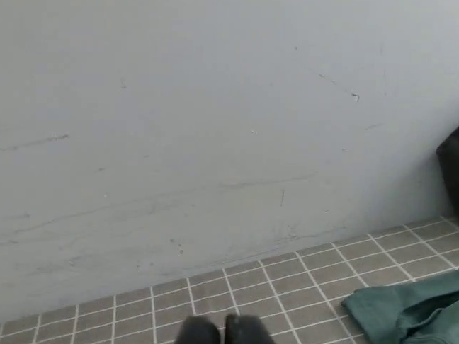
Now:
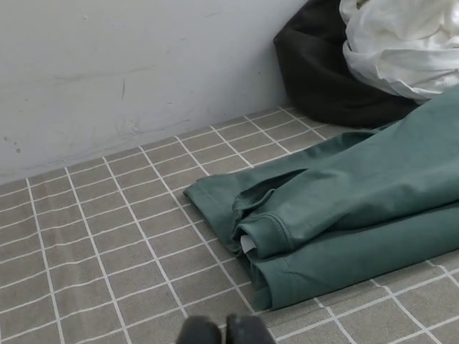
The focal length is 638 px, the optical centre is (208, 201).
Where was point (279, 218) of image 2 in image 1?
[449, 342]
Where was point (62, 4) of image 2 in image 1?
[231, 119]
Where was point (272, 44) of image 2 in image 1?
[435, 155]
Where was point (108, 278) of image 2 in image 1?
out of view
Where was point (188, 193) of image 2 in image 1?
[346, 304]
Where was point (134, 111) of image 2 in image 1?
[291, 217]
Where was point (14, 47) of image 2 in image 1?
[185, 157]
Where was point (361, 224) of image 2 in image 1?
out of view
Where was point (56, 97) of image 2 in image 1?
[219, 202]
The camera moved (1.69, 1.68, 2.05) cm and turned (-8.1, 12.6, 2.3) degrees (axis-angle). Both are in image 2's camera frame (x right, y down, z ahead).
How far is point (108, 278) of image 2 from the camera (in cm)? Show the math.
Same point in image 1: out of view, so can't triangulate
Depth ≈ 57.9 cm
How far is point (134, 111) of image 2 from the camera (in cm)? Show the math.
Same point in image 1: (291, 217)
Lens distortion: small
With the camera's turn undone = (291, 217) rotated by (8.1, -12.6, -2.3) degrees = (149, 126)
Shift in x = 149 - 134 = 15 px
Pixels from centre = 149 - 208 = -59 px
Depth = (focal length * move right - pixels from centre * move ahead) / shift = (638 * 1.69 - (-59) * 2.05) / 15 = (1078.22 - (-120.95)) / 15 = 1199.17 / 15 = 79.9 cm
